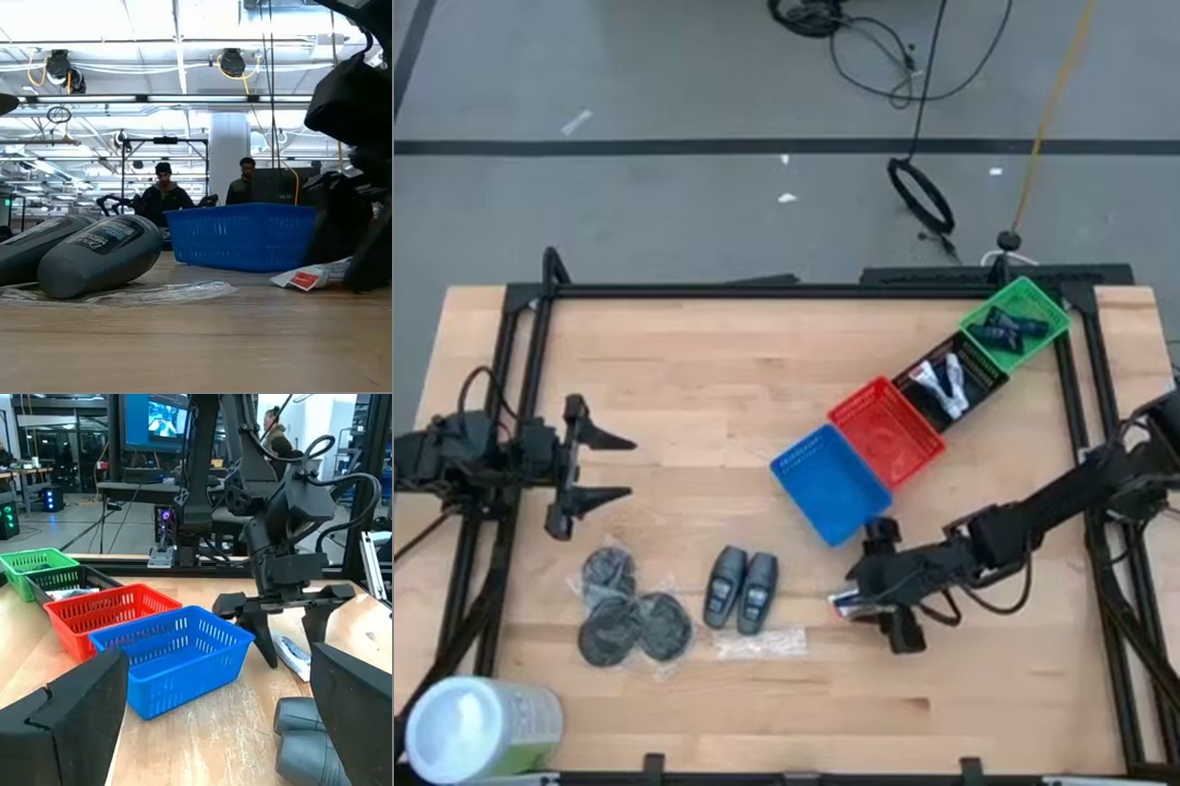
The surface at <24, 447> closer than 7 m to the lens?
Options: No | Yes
Yes
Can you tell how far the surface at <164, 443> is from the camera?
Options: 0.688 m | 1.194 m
1.194 m
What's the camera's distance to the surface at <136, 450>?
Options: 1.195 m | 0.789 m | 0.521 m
1.195 m
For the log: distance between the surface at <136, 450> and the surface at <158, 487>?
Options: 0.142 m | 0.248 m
0.142 m
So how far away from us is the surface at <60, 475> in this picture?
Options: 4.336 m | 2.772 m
4.336 m
